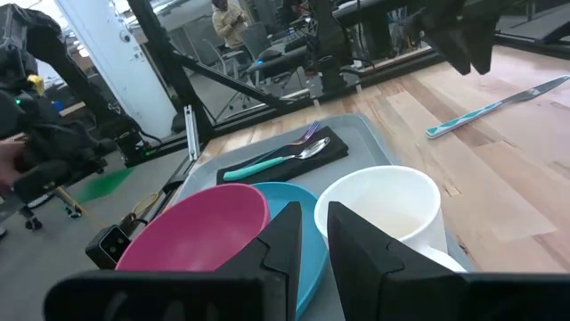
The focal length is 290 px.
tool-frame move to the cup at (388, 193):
2.9in to the right, then 2.1in down, then 4.7in forward.
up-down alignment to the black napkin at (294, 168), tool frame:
4.7in down.
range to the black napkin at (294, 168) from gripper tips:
14.1in.
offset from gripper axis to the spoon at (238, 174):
3.7in to the left, then 5.6in down.
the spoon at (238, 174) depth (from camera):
19.7in.
